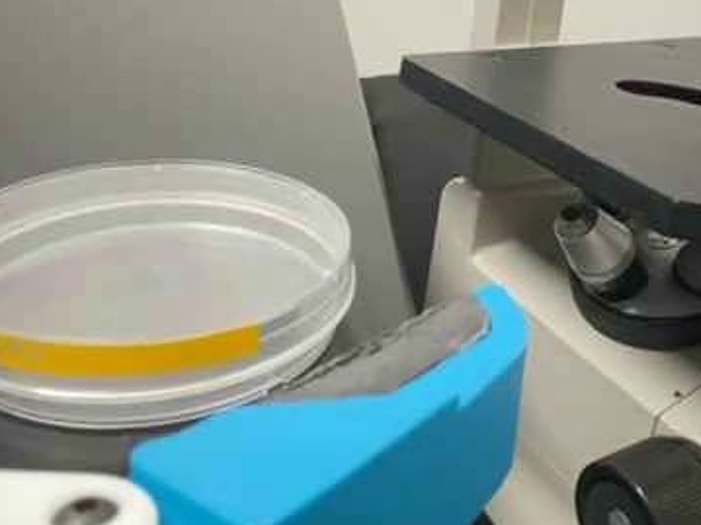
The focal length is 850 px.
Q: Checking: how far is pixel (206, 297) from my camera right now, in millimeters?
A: Close to 203 mm.
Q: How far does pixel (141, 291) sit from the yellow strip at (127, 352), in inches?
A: Around 2.2 in.
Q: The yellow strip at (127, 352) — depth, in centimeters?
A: 15.2 cm from the camera.
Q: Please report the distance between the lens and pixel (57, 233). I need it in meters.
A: It's 0.221 m away.
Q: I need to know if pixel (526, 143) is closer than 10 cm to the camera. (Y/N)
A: N.
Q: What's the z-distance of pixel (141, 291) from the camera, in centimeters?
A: 20.5 cm from the camera.
